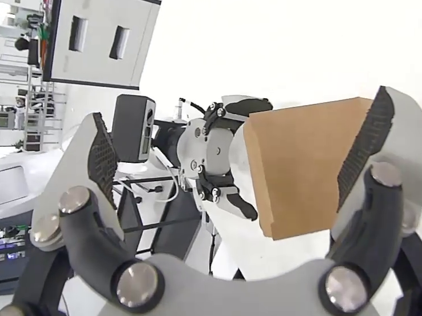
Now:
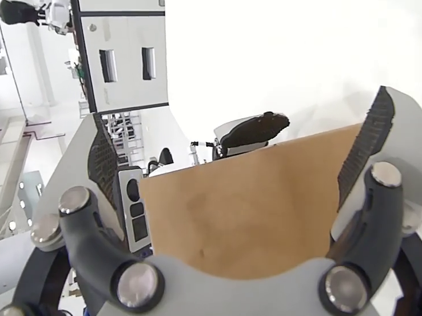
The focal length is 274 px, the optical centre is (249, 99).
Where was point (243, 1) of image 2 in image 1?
[267, 19]
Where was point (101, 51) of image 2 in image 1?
[75, 18]
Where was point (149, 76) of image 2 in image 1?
[116, 56]
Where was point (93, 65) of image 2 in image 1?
[62, 29]
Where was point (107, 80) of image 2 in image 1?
[71, 48]
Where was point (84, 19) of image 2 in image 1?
out of view
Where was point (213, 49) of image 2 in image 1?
[220, 48]
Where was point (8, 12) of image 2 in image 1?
out of view
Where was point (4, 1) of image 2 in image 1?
out of view
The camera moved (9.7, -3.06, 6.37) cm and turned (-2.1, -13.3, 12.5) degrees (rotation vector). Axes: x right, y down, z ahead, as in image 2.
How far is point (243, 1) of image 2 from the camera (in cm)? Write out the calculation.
Same point in image 1: (267, 19)
Lens distortion: small
Corrected for the turn = (267, 19) rotated by (2.1, 13.3, -12.5) degrees = (313, -4)
Shift in x = 313 - 243 = 70 px
Pixels from centre = 313 - 249 = 64 px
Depth = (focal length * move right - pixels from centre * move ahead) / shift = (274 * 9.7 - 64 * 6.37) / 70 = (2657.8 - 407.68) / 70 = 2250.12 / 70 = 32.1 cm
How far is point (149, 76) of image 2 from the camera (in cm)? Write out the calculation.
Same point in image 1: (116, 56)
Lens distortion: small
Corrected for the turn = (116, 56) rotated by (2.1, 13.3, -12.5) degrees = (180, 71)
Shift in x = 180 - 149 = 31 px
Pixels from centre = 180 - 249 = -69 px
Depth = (focal length * move right - pixels from centre * move ahead) / shift = (274 * 9.7 - (-69) * 6.37) / 31 = (2657.8 - (-439.53)) / 31 = 3097.33 / 31 = 99.9 cm
